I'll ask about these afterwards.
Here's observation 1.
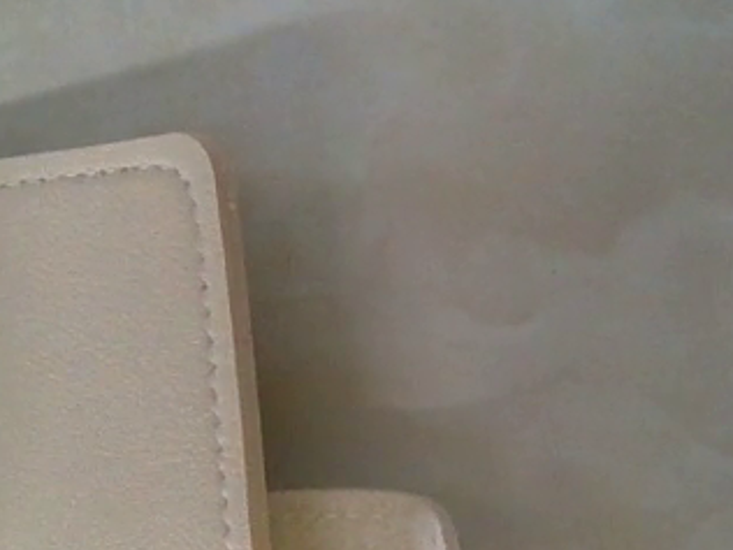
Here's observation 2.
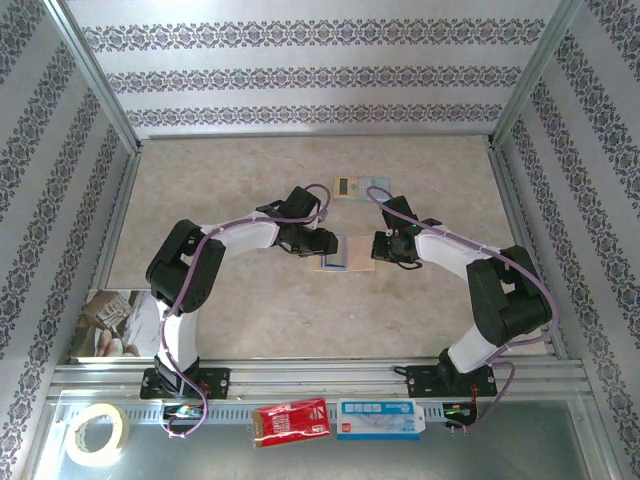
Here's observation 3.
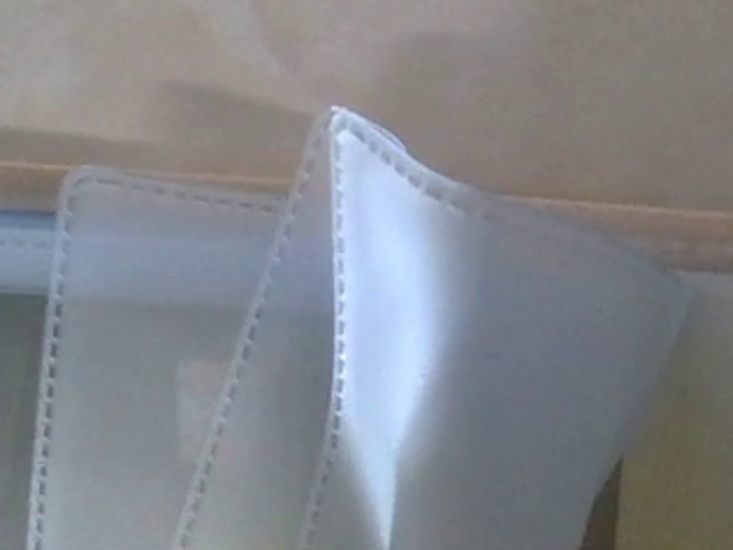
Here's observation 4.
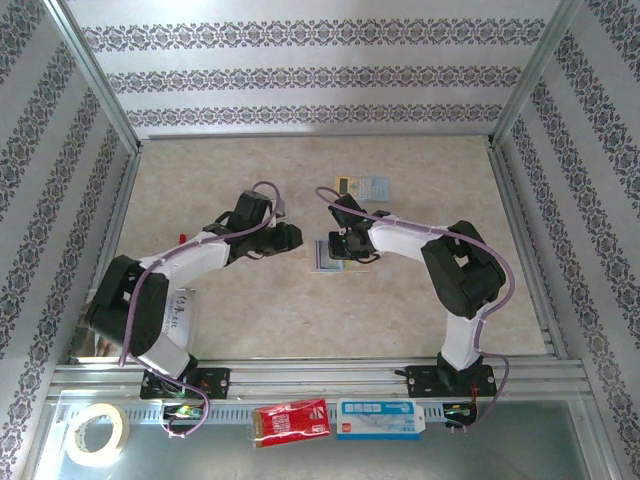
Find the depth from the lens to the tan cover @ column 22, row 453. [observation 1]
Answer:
The z-distance from the camera to the tan cover @ column 22, row 453 is 0.118 m.
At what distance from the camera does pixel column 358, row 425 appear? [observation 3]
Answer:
Measured from the camera, pixel column 358, row 425 is 0.086 m away.
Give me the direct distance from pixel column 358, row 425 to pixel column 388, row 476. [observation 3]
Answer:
The straight-line distance between pixel column 358, row 425 and pixel column 388, row 476 is 0.006 m.
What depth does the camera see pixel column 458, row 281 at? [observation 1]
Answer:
Looking through the camera, pixel column 458, row 281 is about 0.112 m away.
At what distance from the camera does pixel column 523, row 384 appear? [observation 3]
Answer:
Pixel column 523, row 384 lies at roughly 0.076 m from the camera.
